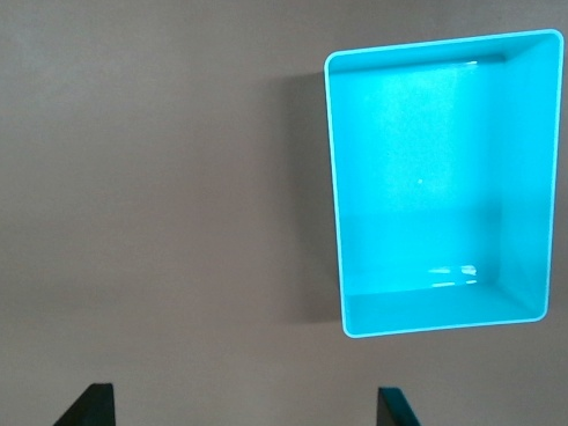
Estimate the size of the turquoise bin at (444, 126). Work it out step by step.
Physical size ≈ 32.2 cm
Opposite edges: (442, 40), (463, 325)
Size in the image = √((463 − 442)² + (325 − 40)²) = 286 px
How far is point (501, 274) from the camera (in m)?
0.606
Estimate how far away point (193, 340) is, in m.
0.647
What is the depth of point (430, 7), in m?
0.529
